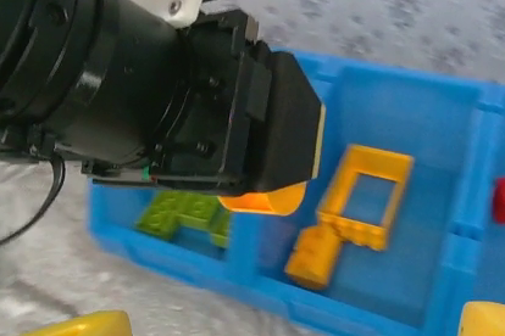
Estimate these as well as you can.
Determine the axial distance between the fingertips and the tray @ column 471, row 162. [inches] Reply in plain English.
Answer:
The tray @ column 471, row 162 is 10.1 inches ahead.
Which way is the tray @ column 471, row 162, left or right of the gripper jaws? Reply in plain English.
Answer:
Right.
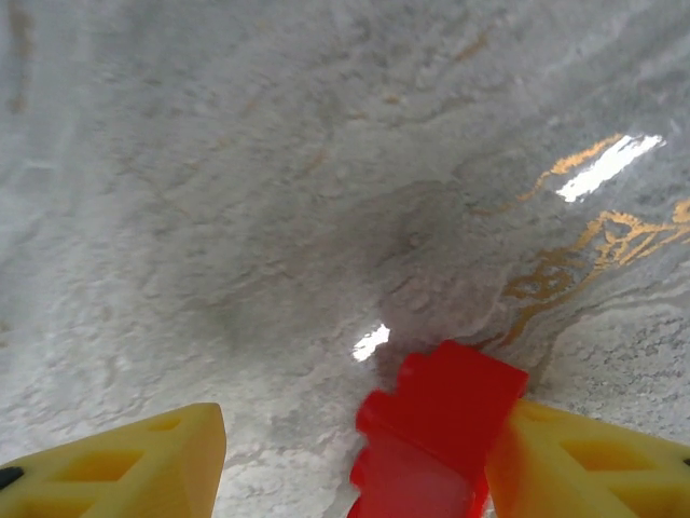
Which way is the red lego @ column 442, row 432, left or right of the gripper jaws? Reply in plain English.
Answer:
Right.
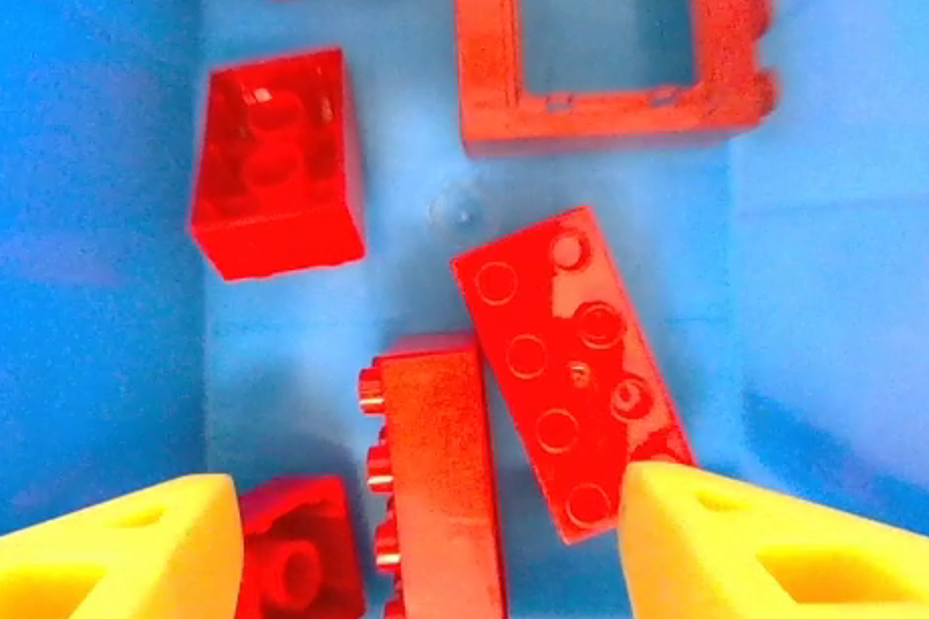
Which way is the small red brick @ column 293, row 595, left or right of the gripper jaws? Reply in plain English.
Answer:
Left.
